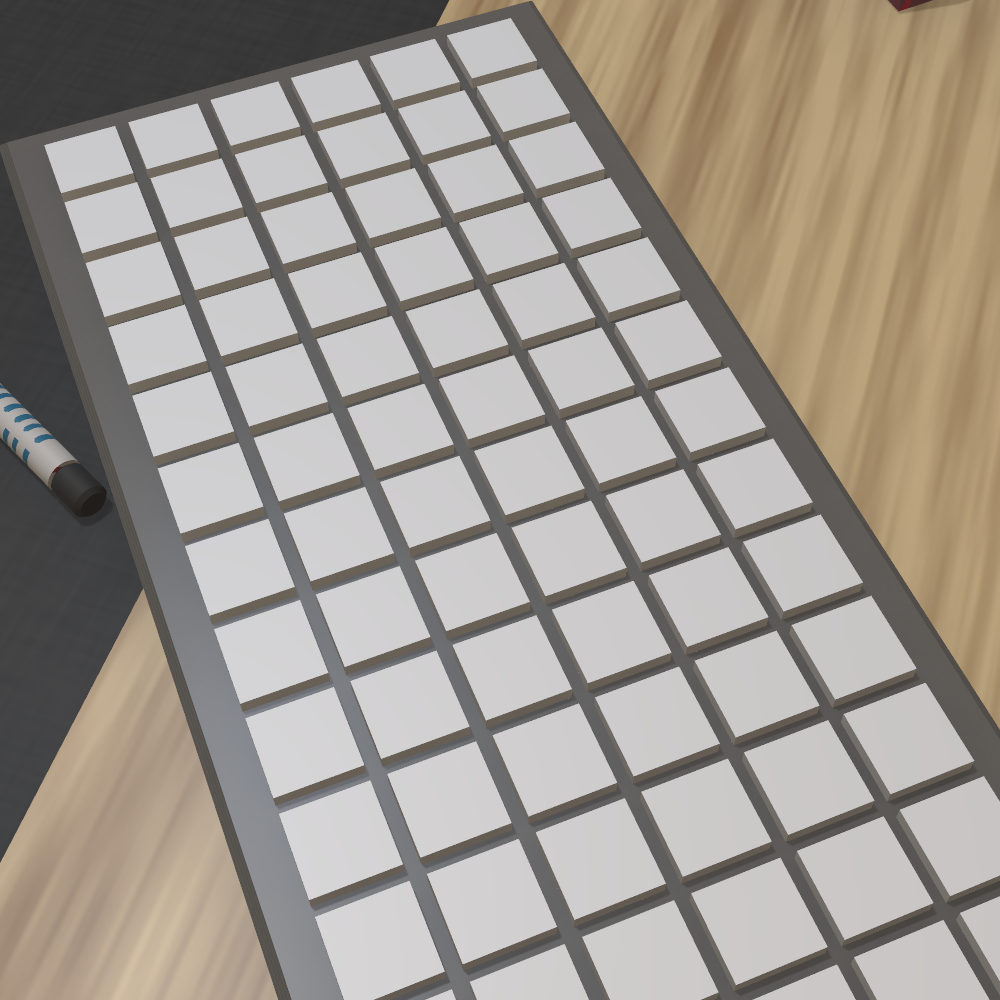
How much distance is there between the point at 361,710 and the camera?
11.13 inches

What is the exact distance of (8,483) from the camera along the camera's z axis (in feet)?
1.09

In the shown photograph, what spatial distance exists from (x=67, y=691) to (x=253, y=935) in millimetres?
62

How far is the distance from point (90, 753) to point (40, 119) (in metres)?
0.17

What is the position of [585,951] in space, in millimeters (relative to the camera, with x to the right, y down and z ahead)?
(14, 71, 260)

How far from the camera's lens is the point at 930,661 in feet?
0.95

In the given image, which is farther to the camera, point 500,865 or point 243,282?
point 243,282

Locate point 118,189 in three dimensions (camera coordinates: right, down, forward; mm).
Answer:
(-82, -67, 354)

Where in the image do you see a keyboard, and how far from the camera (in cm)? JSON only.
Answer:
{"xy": [502, 552], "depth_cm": 30.0}

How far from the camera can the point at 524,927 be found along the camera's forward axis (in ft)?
0.85

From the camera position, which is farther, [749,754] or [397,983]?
[749,754]

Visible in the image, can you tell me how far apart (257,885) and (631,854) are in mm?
61

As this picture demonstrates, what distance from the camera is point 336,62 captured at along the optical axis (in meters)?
0.38

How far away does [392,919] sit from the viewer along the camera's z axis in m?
0.26

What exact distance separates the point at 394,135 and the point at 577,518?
109 mm

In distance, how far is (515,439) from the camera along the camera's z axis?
0.32 m

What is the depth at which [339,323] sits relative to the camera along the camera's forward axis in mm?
333

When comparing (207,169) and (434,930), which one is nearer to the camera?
(434,930)
